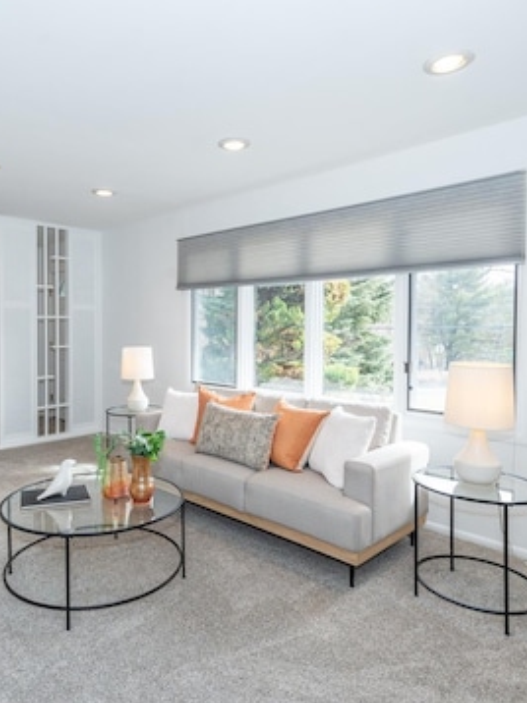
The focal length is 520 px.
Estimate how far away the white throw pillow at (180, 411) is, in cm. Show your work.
Edges: (178, 390), (178, 440)
Real size ≈ 36.7 cm
Size in the image = 440 − 390 = 50 px
Depth = focal length × real size ÷ size in the image = 520 × 36.7 ÷ 50 = 381.7 cm
